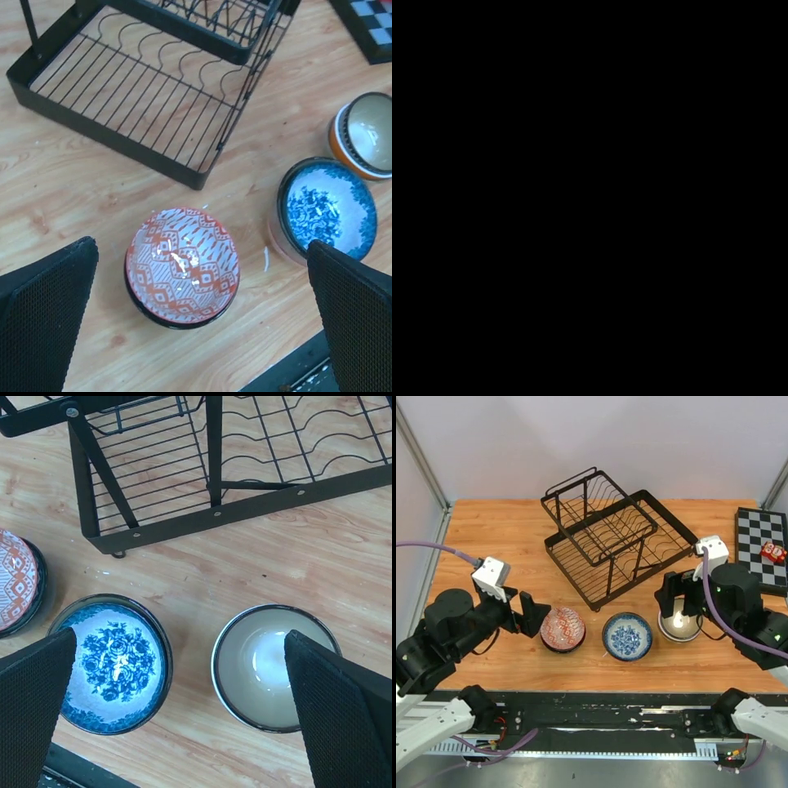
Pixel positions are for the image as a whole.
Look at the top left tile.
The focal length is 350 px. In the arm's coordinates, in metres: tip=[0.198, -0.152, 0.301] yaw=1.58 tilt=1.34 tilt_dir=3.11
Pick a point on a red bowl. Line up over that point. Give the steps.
Red bowl: pixel (182, 265)
Where the gripper would land: (164, 315)
Gap right in the picture ≈ 0.020 m
Gap up in the picture ≈ 0.063 m
Picture right, in the arm's axes = (cos(yaw), sin(yaw)) = (cos(1.58), sin(1.58)) = (-0.009, 1.000)
Picture up, in the arm's axes = (-sin(yaw), cos(yaw)) = (-1.000, -0.009)
Move = gap right × picture right + gap up × picture up = 0.020 × (-0.009, 1.000) + 0.063 × (-1.000, -0.009) = (-0.063, 0.019) m
Target = tip + move = (0.198, -0.152) + (-0.063, 0.019) = (0.135, -0.133) m
Length of the move = √((-0.063)² + 0.019²) = 0.066 m
Lined up before the move (within 0.02 m)? 0.066 ≥ 0.02, so no
